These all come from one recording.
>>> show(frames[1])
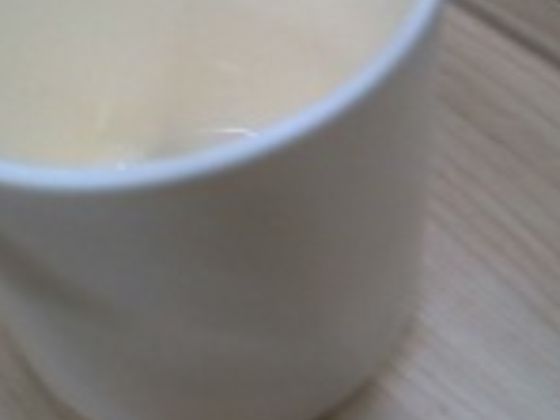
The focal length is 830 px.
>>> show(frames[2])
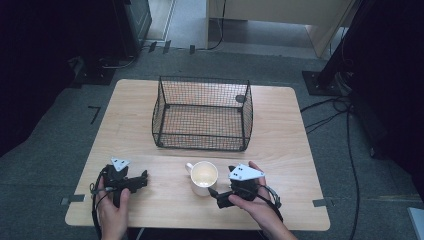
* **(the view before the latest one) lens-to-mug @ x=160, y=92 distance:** 17.5 centimetres
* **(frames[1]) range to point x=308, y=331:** 12.8 centimetres
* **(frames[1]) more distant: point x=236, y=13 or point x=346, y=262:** Point x=236, y=13
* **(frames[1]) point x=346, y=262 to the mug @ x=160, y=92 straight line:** 7.3 centimetres
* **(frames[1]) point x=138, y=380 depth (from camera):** 13.1 centimetres
